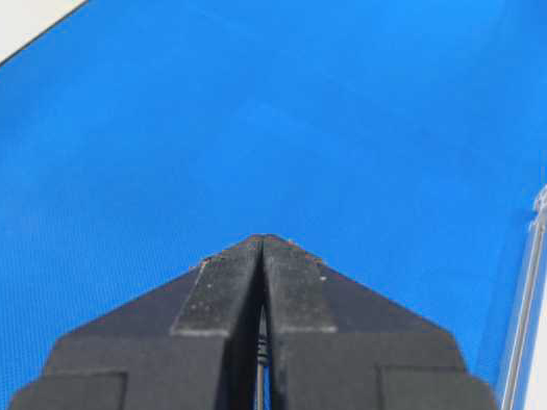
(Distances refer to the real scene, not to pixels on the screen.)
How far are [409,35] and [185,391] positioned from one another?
39.0 cm

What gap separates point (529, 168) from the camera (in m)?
0.367

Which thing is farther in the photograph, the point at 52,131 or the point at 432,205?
the point at 432,205

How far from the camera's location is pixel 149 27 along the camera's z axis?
37.2 cm

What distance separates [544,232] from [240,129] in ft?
0.495

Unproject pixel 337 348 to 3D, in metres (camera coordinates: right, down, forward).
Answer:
(0.007, 0.017, 0.078)

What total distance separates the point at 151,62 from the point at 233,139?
2.57 inches

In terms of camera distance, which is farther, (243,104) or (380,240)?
(243,104)

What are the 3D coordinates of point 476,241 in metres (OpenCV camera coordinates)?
(0.096, 0.018, 0.321)

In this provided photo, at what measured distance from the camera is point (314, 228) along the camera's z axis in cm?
30.4

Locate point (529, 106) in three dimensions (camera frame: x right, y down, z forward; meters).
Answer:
(0.152, -0.058, 0.405)

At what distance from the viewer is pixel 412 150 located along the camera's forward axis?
13.95 inches

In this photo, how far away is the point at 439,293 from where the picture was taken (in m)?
0.295

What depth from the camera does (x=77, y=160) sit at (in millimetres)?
298

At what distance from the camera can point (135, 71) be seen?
34.6 centimetres

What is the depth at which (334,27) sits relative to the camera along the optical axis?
1.357ft

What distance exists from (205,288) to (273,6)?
0.334m

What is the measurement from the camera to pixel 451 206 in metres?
0.334

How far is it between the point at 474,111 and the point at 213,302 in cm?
32.2

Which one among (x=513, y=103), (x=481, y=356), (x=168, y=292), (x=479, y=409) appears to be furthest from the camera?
(x=513, y=103)

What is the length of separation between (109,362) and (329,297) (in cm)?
3.7

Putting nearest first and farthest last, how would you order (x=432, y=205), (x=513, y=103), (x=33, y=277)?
(x=33, y=277), (x=432, y=205), (x=513, y=103)

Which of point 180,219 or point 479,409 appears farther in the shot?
point 180,219
